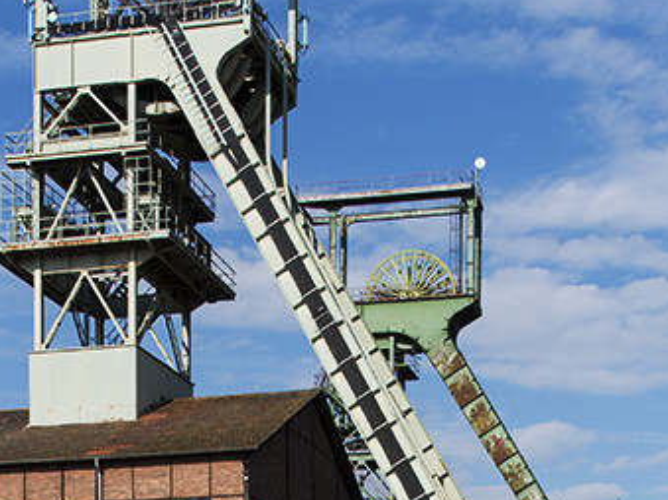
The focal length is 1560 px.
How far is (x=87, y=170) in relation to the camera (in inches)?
1702

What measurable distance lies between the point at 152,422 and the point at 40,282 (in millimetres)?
5210

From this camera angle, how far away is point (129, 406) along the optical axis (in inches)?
1650

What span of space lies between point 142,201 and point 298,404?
696cm

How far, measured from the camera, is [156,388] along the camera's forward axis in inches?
1712

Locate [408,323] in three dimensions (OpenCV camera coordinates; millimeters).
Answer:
(2448, 2418, 51035)

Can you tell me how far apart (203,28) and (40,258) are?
7.80 metres

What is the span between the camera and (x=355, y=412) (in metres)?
39.3

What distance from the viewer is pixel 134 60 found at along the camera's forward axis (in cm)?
4302

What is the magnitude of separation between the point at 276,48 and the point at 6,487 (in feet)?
48.3

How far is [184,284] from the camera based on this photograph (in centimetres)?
4511

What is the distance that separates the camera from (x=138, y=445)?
130 ft

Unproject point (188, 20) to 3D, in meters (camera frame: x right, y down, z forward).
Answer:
(-4.08, -6.42, 43.98)

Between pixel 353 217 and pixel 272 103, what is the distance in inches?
350

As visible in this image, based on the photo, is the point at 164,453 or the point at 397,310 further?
the point at 397,310

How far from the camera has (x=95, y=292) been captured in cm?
4334

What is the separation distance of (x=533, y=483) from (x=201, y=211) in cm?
1264

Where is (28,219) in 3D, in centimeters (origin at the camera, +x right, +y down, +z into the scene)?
(-851, -85, 4366)

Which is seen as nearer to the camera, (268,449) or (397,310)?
(268,449)

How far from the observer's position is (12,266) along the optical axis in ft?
143
